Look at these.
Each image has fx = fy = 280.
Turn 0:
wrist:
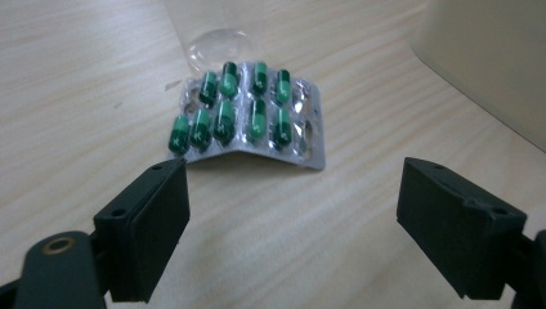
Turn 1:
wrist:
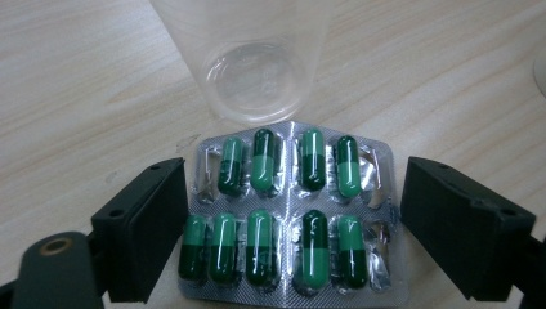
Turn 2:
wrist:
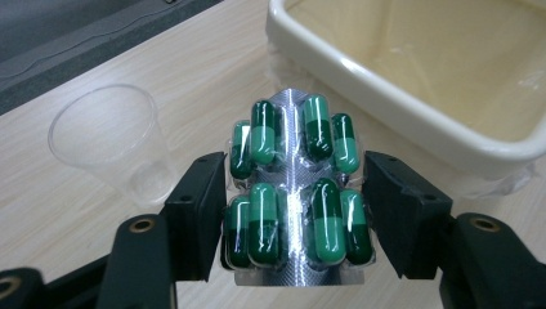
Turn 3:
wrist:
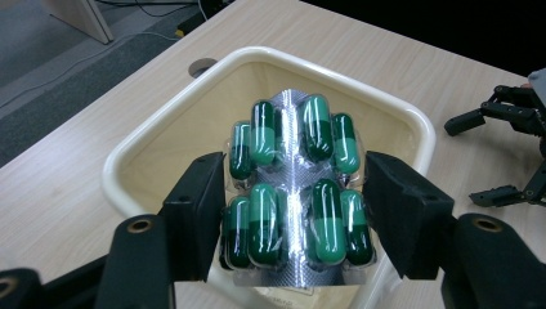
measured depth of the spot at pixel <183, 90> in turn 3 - 0.186m.
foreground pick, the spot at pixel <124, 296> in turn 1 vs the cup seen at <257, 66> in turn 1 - The spot at pixel <124, 296> in turn 1.
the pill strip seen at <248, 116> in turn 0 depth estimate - 0.130m.
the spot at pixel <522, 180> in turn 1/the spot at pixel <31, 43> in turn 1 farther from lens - The spot at pixel <31, 43> in turn 1.
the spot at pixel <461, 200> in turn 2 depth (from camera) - 0.261m.
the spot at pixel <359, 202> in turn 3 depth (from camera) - 0.084m.
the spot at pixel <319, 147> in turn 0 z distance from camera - 0.141m.
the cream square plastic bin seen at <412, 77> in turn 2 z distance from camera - 0.274m.
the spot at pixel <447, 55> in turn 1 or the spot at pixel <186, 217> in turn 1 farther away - The spot at pixel <447, 55> in turn 1.
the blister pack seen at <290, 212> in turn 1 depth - 0.094m.
